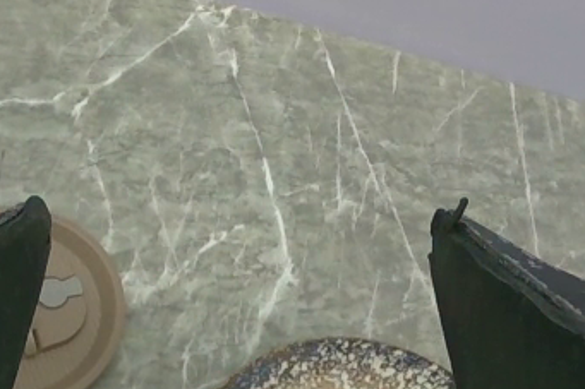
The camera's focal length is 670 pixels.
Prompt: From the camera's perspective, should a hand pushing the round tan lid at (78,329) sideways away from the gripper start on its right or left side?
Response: right

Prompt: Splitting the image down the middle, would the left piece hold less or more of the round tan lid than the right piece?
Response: more

